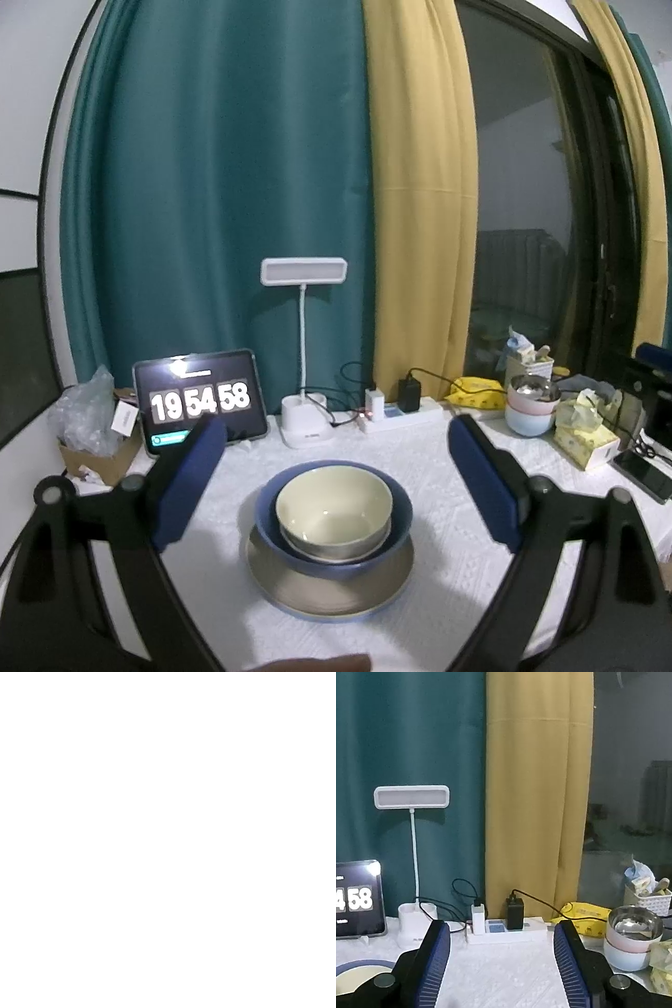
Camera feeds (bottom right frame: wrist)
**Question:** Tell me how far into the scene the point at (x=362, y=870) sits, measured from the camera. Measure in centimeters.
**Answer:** 63.1 centimeters

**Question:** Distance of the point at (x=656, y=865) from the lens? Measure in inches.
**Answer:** 42.5 inches

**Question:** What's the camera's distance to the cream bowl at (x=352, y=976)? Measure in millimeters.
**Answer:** 325 millimeters

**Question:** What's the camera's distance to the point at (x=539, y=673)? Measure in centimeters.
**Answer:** 50.1 centimeters

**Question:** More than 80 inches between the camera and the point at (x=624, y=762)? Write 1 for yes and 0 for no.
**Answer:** 0

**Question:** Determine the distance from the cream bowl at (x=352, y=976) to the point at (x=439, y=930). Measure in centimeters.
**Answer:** 32.5 centimeters

